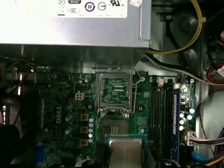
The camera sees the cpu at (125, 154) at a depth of 6 in.
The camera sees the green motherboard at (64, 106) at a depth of 10 in.
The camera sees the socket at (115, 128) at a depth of 10 in.
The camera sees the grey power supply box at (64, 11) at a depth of 5 in.
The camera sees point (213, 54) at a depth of 10 in.
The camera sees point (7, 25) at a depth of 5 in.
